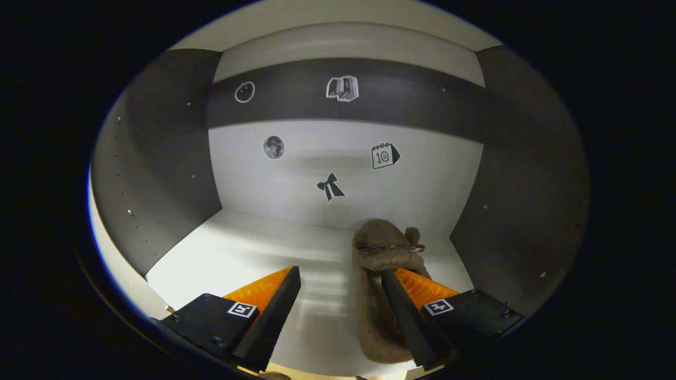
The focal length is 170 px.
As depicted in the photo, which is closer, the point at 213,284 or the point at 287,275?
the point at 287,275

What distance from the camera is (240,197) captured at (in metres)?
0.306

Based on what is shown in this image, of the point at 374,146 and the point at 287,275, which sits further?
the point at 374,146

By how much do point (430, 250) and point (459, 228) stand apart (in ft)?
0.249

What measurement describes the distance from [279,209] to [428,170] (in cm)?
27.3

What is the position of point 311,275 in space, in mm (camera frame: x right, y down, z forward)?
(-39, 126, 204)

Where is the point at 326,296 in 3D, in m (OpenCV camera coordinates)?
(-0.016, 0.144, 0.172)

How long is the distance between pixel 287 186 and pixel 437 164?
251 mm

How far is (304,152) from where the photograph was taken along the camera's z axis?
0.249 m

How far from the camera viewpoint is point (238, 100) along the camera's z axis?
0.693 feet

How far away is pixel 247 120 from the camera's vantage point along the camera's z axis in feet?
0.753

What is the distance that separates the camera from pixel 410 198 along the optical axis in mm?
259

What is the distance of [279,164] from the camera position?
0.263 metres

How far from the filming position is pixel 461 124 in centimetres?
18.7

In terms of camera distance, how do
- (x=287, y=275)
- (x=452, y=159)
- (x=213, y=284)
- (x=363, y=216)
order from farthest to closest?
(x=363, y=216) → (x=452, y=159) → (x=213, y=284) → (x=287, y=275)

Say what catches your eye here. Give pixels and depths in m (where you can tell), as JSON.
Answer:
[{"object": "white shelf", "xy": [253, 253], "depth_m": 0.227}, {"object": "brown fuzzy shoe", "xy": [378, 285]}]

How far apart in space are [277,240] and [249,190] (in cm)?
12.4

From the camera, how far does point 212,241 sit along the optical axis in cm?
22.9
